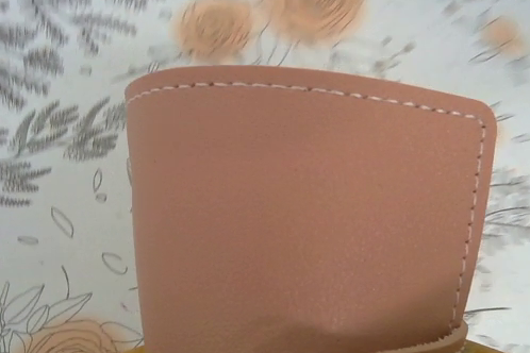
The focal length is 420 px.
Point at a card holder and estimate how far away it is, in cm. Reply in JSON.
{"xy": [298, 241], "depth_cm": 6.4}
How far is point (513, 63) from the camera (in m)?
0.170
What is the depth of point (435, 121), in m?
0.068
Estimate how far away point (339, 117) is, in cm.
6.5
